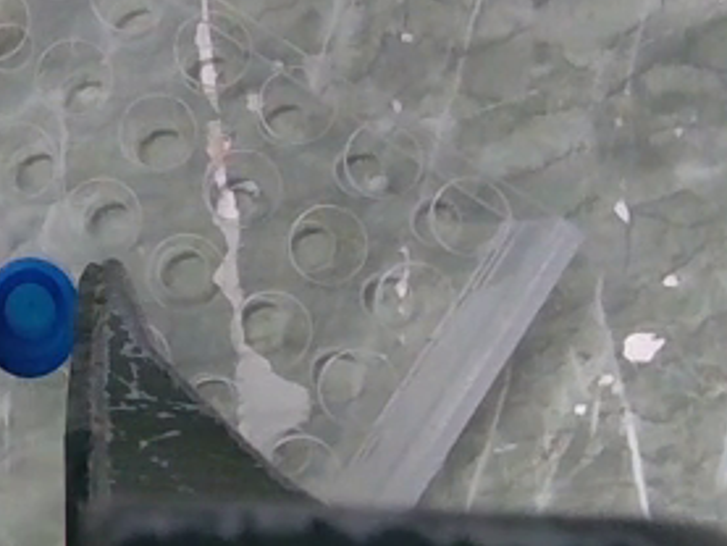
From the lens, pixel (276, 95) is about 0.244 metres away.
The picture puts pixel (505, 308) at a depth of 0.255 metres.
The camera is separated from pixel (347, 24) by 0.247 metres.
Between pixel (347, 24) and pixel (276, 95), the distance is 0.022 metres.
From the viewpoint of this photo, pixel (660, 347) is 0.261 metres away.
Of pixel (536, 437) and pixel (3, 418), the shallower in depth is pixel (3, 418).
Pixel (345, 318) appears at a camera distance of 0.248 metres.
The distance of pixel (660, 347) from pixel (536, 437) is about 0.032 metres.
